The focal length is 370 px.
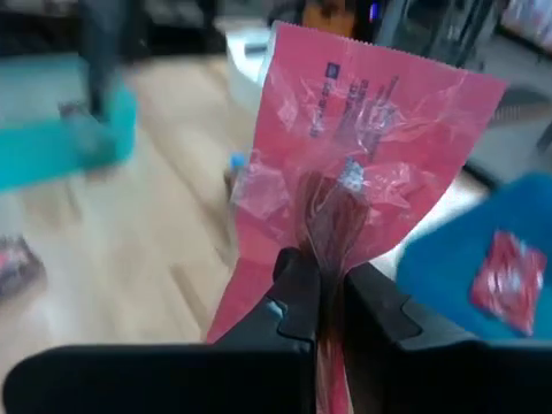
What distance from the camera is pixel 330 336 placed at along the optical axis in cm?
8.9

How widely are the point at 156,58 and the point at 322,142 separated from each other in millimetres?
595

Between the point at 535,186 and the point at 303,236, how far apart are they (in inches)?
15.98

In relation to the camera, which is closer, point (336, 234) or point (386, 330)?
point (386, 330)

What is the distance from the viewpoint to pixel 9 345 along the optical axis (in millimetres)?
248

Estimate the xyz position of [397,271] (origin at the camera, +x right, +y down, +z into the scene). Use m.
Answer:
(0.092, 0.049, 0.278)

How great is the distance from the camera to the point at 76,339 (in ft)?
0.844

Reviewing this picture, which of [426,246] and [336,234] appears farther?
[426,246]

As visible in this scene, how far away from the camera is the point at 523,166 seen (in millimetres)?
2377

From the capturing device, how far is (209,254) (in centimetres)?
32.9

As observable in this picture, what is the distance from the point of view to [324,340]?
0.290 feet

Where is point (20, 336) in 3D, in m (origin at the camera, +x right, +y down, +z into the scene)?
(-0.167, 0.085, 0.254)

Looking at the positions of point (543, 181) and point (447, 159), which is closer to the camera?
point (447, 159)

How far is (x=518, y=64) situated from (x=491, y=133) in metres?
1.969

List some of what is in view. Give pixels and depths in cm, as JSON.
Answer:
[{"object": "red crinkly packet", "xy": [368, 150], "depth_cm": 10.3}]

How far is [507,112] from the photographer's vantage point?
3.035 metres

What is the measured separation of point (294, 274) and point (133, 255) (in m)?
0.261

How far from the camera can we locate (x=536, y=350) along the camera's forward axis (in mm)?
34
